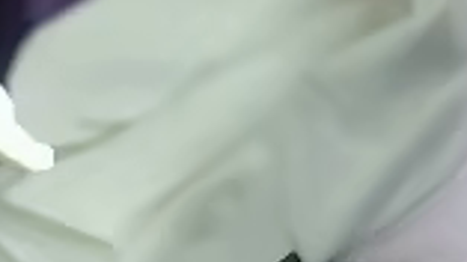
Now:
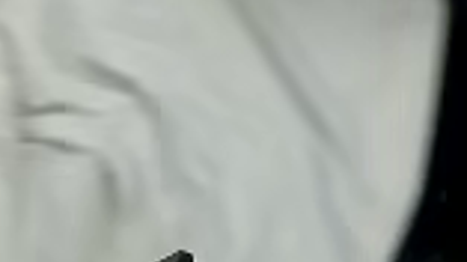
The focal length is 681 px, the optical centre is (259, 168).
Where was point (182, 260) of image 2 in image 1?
on the gripper
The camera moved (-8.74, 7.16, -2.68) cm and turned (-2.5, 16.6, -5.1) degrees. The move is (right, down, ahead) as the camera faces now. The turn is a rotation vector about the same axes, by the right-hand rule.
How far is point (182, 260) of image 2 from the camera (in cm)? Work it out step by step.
Same point in image 1: it moves with the camera, so can't triangulate
Depth ≈ 16.0 cm
